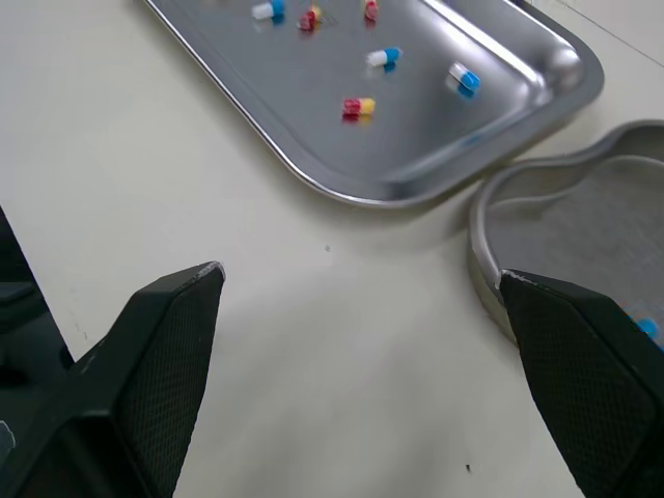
Operator: Along the viewing direction, how far away is the point at <603, 396>, in centimeters? Answer in a sentence.
Robot: In camera coordinates, the point at <603, 396> has a depth of 6.4 centimeters.
Operator: Is the point at <257, 192> less than 40 centimeters out from the lens? (Y/N)
Robot: Y
Operator: Where along the depth axis is the point at <518, 89>, counting from the camera, in centimeters? Answer in a sentence.
Robot: The point at <518, 89> lies at roughly 24.5 centimeters from the camera.
Operator: Checking: how far is the point at <293, 350> from my camera right now, in centimeters? Answer in a sentence.
Robot: The point at <293, 350> sits 14.5 centimeters from the camera.
Operator: Under 3 centimeters from the camera, the point at <163, 460>? (Y/N)
Robot: N
Operator: From the camera's viewpoint, is the point at <588, 63> closer in than the point at <583, 377>? (Y/N)
Robot: N
